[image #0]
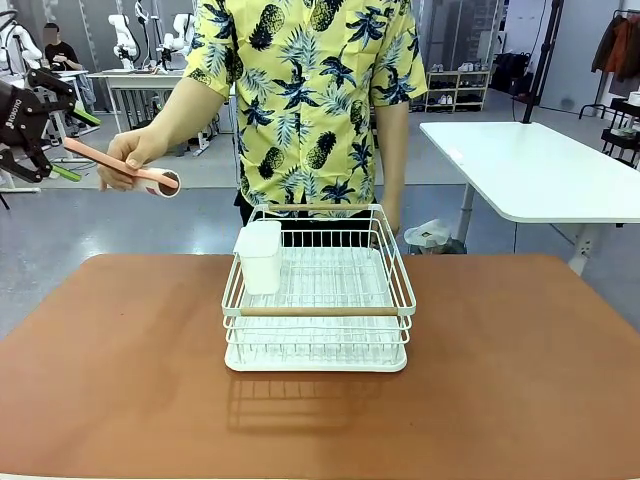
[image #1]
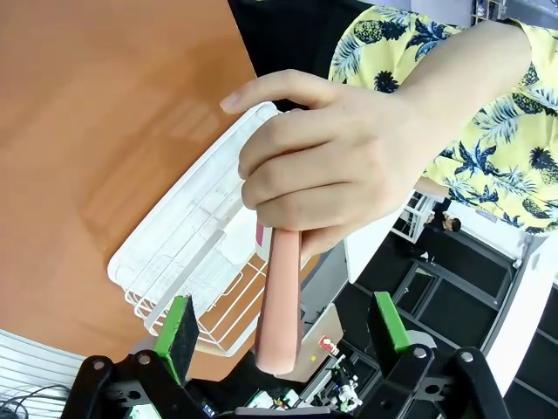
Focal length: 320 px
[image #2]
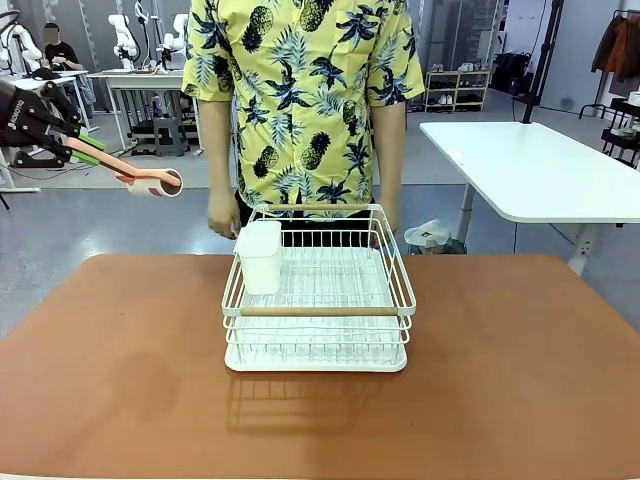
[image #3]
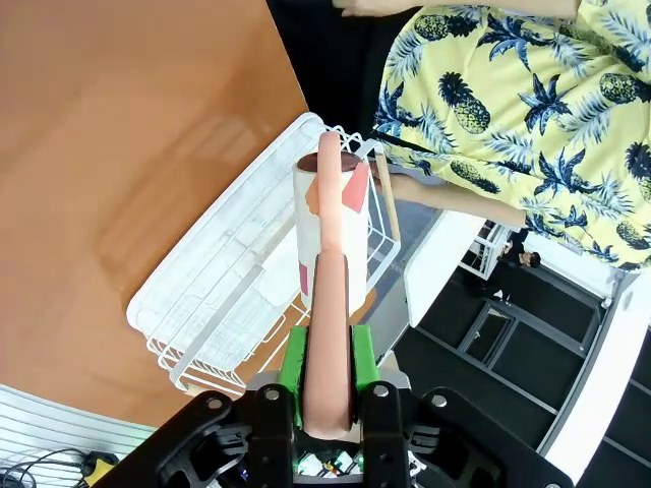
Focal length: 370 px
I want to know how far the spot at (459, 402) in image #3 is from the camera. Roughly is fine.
0.10 m
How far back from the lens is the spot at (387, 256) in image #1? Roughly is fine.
5.18 m
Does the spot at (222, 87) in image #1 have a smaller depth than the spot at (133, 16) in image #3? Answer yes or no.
no
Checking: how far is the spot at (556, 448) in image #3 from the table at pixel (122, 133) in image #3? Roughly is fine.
5.11 m
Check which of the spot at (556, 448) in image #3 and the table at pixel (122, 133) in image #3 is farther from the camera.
the spot at (556, 448) in image #3
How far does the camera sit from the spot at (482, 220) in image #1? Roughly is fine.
4.76 m
